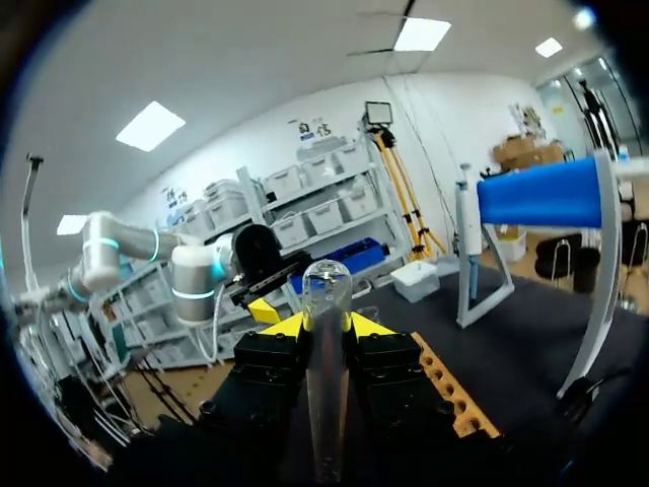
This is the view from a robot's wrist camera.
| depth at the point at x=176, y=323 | 93.1 in |
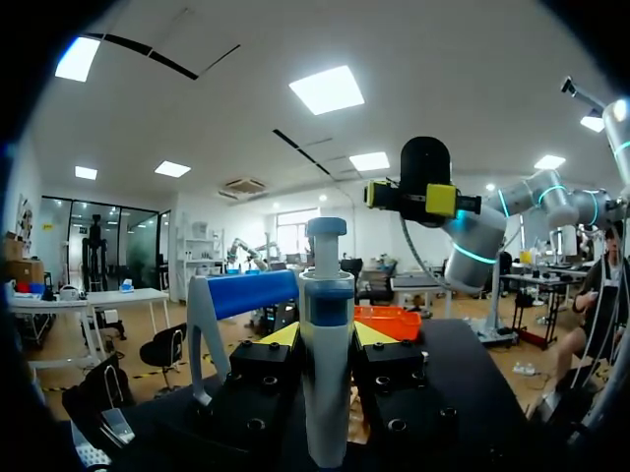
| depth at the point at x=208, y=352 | 71.8 in |
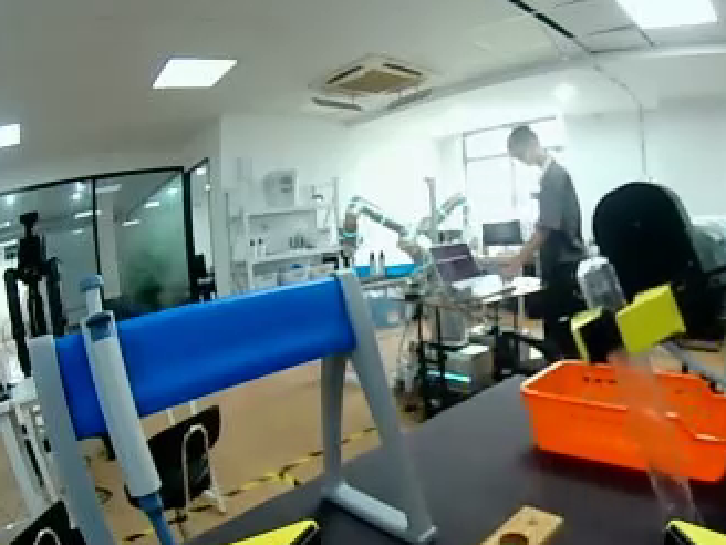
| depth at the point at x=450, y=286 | 88.2 in |
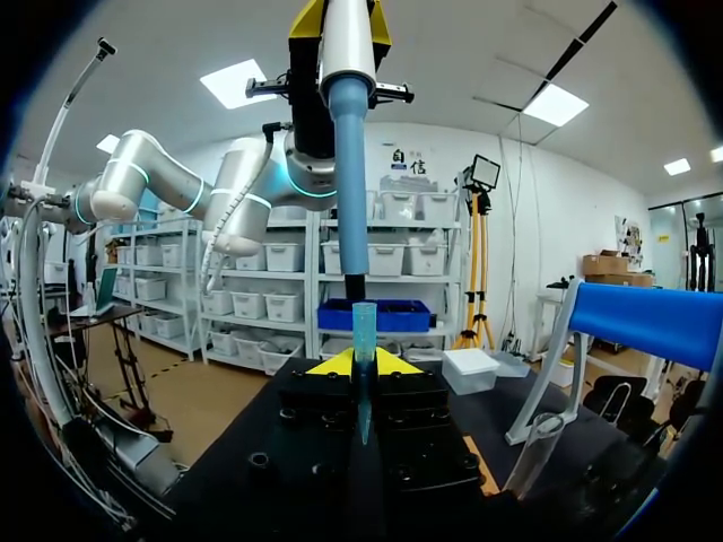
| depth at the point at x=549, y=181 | 89.1 in |
